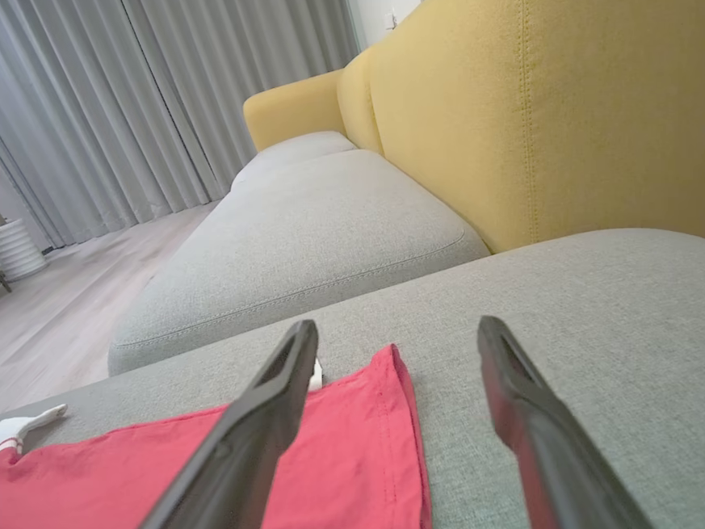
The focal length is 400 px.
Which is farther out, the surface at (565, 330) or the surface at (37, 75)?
The surface at (37, 75)
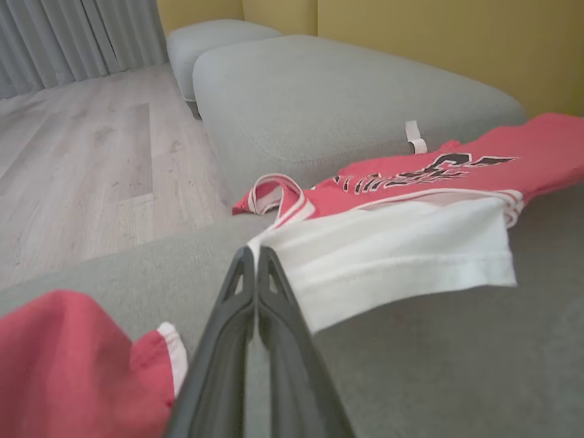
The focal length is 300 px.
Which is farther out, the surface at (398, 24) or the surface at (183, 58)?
The surface at (183, 58)
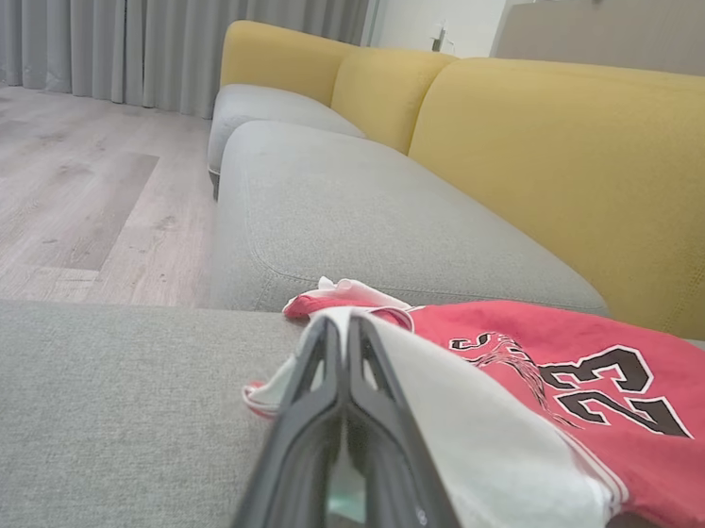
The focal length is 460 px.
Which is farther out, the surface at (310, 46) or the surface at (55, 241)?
The surface at (310, 46)
